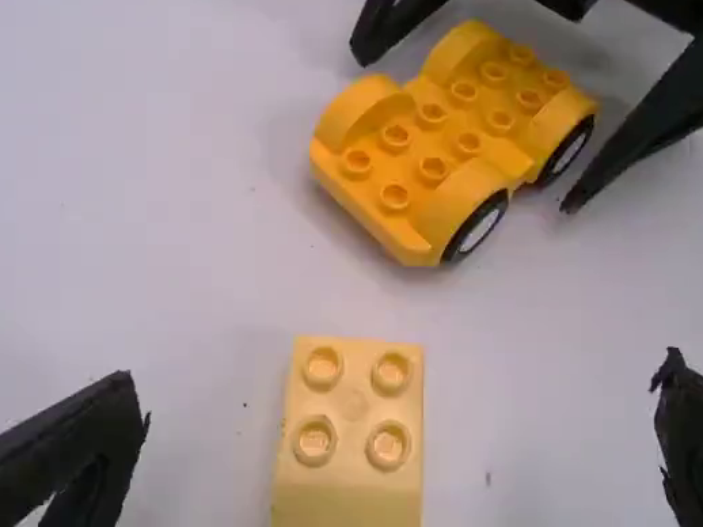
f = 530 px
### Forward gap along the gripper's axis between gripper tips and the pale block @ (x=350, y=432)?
0.5in

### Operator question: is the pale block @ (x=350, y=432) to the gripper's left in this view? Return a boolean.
True

